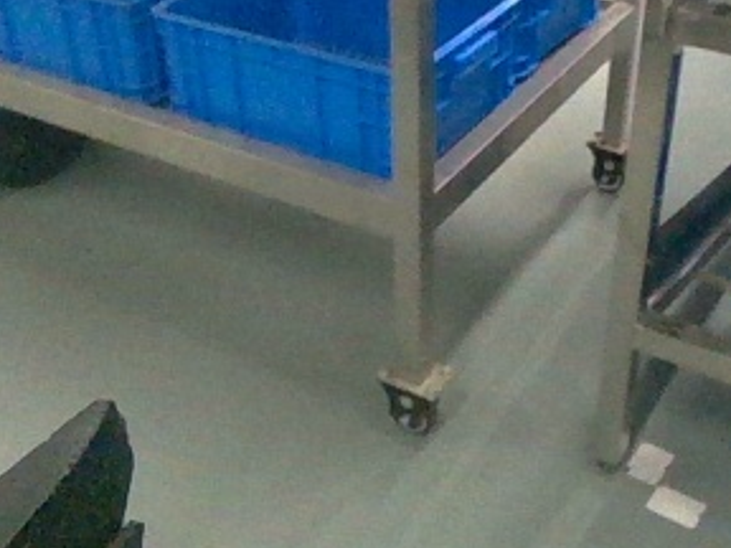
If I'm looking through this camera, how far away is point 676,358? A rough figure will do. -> approx. 1.2 meters
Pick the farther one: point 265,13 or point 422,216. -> point 265,13
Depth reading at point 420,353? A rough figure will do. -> approx. 1.4 meters
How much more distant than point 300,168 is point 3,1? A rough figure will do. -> approx. 0.2 meters
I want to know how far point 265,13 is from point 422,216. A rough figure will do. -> approx. 0.6 meters
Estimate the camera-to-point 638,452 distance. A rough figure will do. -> approx. 1.4 meters
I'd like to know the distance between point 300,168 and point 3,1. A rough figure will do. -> approx. 0.6 meters
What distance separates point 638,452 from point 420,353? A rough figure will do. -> approx. 0.3 meters
